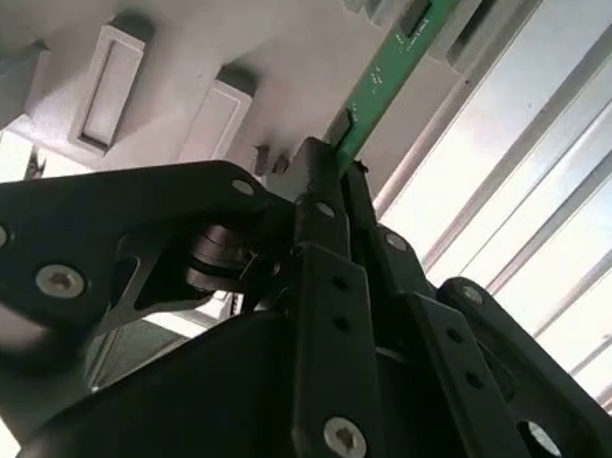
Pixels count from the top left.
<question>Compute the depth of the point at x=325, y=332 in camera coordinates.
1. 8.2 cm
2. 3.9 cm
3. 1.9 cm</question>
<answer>1. 8.2 cm</answer>
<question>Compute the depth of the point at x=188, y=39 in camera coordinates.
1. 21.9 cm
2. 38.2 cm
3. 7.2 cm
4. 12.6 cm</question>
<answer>1. 21.9 cm</answer>
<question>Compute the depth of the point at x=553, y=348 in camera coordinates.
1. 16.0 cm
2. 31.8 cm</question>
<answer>2. 31.8 cm</answer>
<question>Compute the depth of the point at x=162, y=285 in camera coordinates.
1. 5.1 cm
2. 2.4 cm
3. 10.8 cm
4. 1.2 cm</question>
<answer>3. 10.8 cm</answer>
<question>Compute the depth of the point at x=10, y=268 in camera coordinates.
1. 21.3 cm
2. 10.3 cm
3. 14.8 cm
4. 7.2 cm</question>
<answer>4. 7.2 cm</answer>
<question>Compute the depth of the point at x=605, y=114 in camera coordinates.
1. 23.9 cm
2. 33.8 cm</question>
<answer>1. 23.9 cm</answer>
